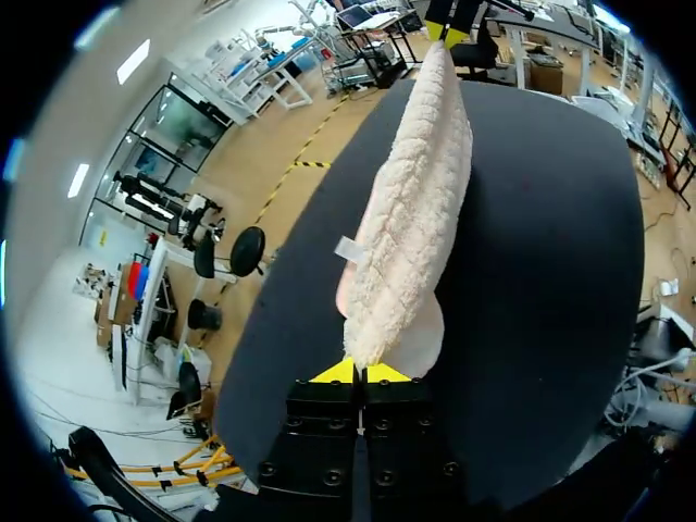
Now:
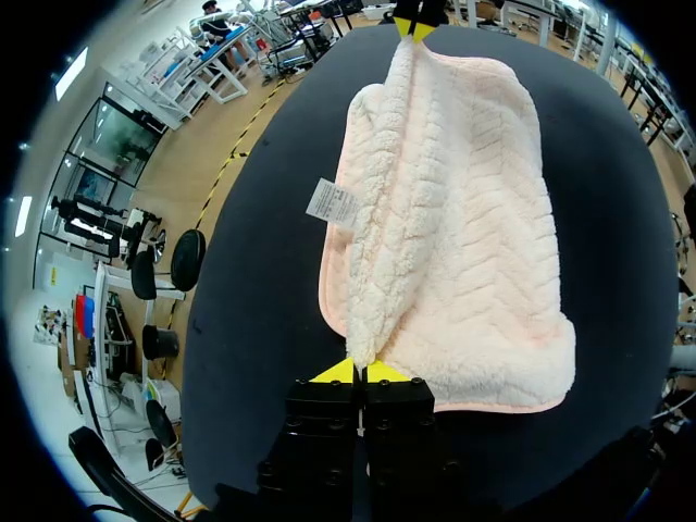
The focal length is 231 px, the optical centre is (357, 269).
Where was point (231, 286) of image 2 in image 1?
[291, 282]
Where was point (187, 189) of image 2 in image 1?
[250, 186]
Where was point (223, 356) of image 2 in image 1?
[278, 321]
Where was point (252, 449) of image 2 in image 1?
[279, 381]
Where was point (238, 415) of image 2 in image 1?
[277, 358]
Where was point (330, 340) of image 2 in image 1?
[339, 319]
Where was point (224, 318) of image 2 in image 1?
[284, 299]
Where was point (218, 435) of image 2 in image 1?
[258, 372]
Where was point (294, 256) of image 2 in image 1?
[330, 271]
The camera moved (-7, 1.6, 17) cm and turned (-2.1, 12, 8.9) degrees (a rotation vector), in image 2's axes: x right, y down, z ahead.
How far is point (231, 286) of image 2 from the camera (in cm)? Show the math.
Match in image 1: (291, 282)
Lens distortion: too large to triangulate
Depth ~ 23.5 cm
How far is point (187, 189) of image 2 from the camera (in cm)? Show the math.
Match in image 1: (250, 186)
Lens distortion: too large to triangulate
Depth ~ 166.3 cm
